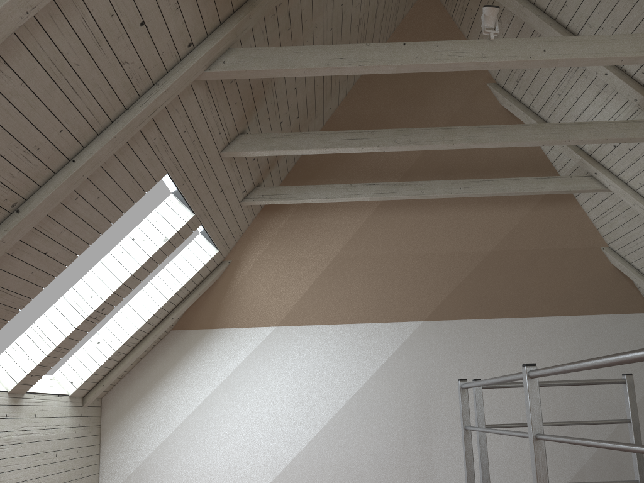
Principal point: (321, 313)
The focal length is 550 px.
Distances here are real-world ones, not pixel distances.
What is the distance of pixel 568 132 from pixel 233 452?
8.82 ft

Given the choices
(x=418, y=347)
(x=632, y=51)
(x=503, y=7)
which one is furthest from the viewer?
(x=418, y=347)

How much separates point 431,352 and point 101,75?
2.73 m

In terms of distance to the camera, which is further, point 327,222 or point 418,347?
point 418,347

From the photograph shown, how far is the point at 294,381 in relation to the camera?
373 centimetres

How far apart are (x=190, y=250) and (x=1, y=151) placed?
1.86 meters

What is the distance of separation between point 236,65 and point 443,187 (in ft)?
5.06

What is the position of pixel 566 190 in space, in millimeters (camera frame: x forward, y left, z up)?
(3088, -1364, 684)

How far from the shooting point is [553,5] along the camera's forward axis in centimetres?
247

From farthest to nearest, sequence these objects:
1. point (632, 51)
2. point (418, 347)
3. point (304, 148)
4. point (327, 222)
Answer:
point (418, 347), point (327, 222), point (304, 148), point (632, 51)

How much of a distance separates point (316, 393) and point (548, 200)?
192 cm

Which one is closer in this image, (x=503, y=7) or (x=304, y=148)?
(x=304, y=148)

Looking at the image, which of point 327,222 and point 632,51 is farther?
point 327,222

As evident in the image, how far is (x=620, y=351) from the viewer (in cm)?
375

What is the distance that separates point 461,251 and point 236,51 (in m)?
2.11

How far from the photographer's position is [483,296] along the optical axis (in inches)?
146

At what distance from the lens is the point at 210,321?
3770 mm

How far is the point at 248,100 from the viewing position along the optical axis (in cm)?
235

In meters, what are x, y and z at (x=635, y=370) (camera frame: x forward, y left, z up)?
(3.73, -2.11, -0.39)

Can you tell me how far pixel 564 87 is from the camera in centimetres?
279

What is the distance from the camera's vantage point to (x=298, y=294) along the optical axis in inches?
145

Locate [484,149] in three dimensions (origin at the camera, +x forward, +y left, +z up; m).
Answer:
(3.29, -0.97, 0.97)

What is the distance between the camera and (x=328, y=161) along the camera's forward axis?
3.30 m
